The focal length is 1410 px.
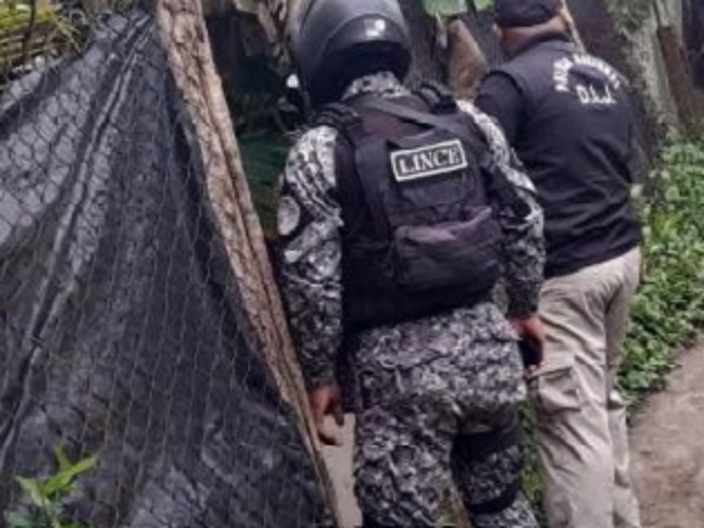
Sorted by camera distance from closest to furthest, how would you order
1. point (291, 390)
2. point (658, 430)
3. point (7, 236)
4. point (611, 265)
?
1. point (7, 236)
2. point (291, 390)
3. point (611, 265)
4. point (658, 430)

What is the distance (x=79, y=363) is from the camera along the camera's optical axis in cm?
265

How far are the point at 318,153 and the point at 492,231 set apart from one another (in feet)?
1.72

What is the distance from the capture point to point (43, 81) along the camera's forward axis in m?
2.72

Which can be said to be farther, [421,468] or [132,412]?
[421,468]

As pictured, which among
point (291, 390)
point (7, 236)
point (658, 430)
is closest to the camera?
point (7, 236)

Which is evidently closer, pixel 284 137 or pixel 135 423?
pixel 135 423

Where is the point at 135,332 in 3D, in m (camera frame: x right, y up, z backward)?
(-0.44, -0.14, -2.85)

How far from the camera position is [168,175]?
3150mm

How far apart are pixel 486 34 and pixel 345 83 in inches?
138

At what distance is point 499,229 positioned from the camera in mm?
3857

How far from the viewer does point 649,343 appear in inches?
265

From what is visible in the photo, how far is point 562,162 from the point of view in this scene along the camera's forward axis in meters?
4.45

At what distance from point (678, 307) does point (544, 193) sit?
3208 millimetres

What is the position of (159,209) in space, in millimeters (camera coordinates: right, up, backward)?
(-418, 119, -3069)

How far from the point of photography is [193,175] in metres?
3.28

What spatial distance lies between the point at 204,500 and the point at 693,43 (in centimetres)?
1206

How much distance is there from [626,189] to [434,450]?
4.37 feet

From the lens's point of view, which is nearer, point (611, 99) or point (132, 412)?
point (132, 412)

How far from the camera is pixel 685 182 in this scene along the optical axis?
10.1 m

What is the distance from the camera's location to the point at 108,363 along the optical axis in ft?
9.00

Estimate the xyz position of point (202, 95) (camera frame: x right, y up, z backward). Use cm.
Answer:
(-37, 41, -346)

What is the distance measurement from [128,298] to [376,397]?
0.99 m
